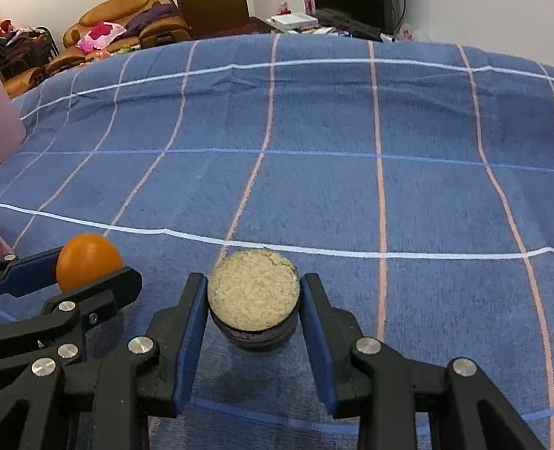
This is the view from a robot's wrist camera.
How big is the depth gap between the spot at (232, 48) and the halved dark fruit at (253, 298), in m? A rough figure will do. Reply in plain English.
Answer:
The distance from the camera to the spot at (232, 48) exceeds that to the halved dark fruit at (253, 298) by 0.17 m.
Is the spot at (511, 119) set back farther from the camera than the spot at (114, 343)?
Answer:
yes
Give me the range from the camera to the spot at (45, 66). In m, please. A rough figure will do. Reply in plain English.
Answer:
Along the camera's viewing axis, the spot at (45, 66) is 2.64 m out.
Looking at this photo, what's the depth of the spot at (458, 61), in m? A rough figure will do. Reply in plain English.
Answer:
The spot at (458, 61) sits 0.23 m from the camera.
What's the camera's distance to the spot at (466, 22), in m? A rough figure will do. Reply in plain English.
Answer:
The camera depth at the spot at (466, 22) is 0.92 m.
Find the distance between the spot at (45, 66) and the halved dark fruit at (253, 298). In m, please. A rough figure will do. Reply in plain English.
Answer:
Straight-line distance, the spot at (45, 66) to the halved dark fruit at (253, 298): 3.96 m.
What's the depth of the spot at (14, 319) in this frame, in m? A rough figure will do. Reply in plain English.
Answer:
The spot at (14, 319) lies at roughly 0.16 m from the camera.
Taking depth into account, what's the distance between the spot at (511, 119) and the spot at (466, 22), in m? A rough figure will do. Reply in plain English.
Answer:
The spot at (466, 22) lies at a distance from the spot at (511, 119) of about 1.11 m.
